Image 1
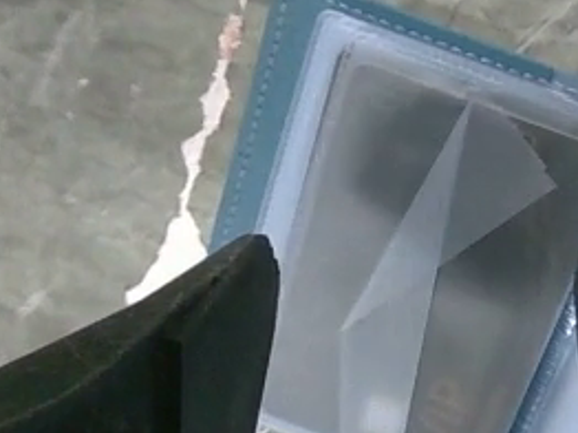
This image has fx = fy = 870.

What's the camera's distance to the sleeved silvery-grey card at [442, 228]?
about 17.5 centimetres

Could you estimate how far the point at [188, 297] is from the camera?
about 12.3 centimetres

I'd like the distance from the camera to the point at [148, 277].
about 22.2 centimetres

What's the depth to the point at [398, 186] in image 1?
about 17.5 centimetres

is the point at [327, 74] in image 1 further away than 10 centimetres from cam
yes

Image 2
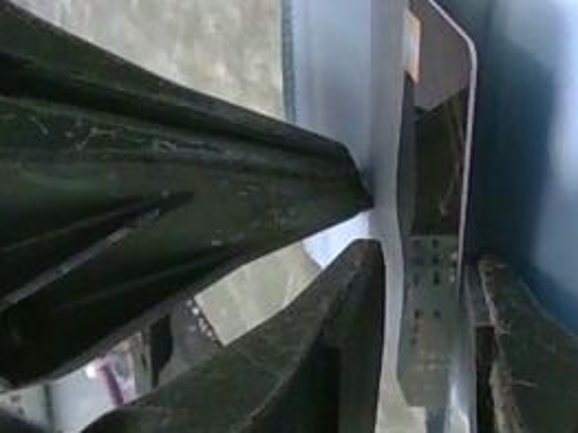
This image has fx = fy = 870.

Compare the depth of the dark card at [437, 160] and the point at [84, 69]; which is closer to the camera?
the dark card at [437, 160]

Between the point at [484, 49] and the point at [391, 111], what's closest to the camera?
the point at [484, 49]

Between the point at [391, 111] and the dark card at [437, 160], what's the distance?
about 2.4 centimetres

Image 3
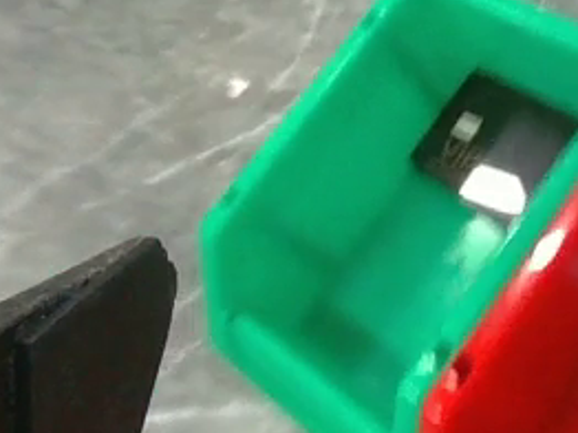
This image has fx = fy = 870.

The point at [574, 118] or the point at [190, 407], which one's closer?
the point at [574, 118]

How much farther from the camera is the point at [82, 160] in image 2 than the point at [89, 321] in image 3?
3.1 centimetres

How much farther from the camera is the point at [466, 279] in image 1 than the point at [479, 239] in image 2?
3.5 centimetres

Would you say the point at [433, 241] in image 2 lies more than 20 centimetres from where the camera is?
no

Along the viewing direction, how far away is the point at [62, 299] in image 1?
about 23.6 centimetres

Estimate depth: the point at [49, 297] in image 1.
about 23.7 centimetres

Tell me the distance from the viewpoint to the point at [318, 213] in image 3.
about 37.0 centimetres

